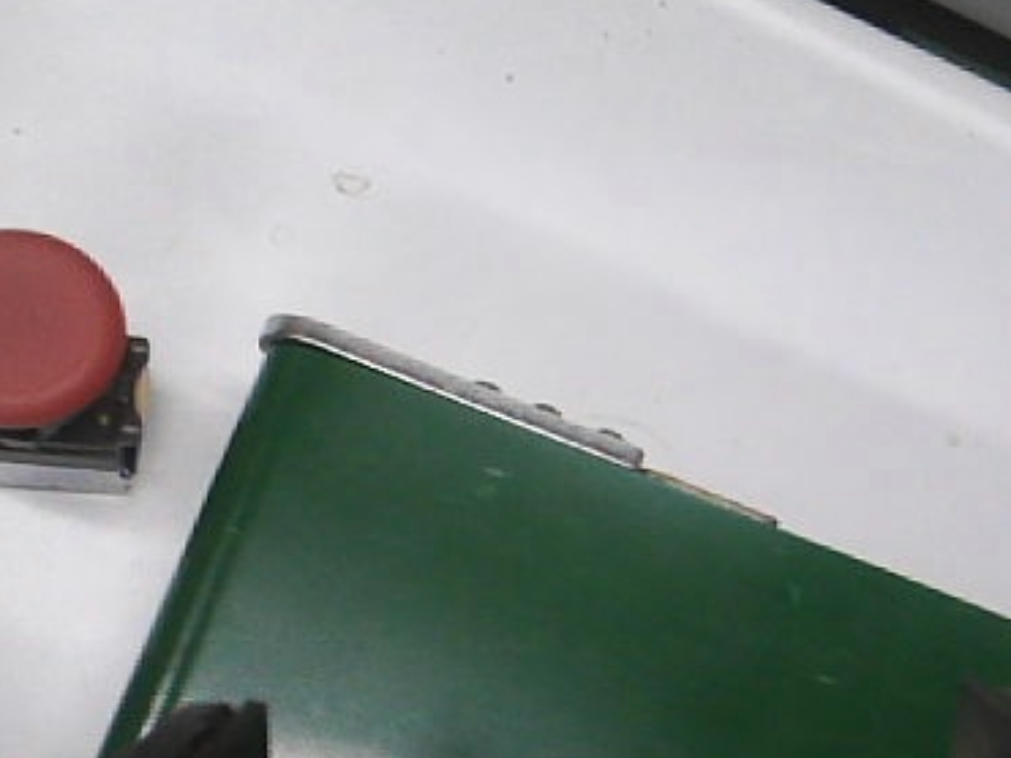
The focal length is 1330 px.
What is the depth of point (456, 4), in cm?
36.6
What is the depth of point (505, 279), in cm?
34.9
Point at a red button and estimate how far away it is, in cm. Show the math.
Pixel: (17, 336)
Edge pixels: (14, 230), (14, 426)
Size in the image = 426 - 230 = 196 px
True size ≈ 3.7 cm
Distance = focal length × true size / size in the image = 1330 × 3.7 / 196 = 25.1 cm
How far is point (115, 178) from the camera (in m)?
0.33
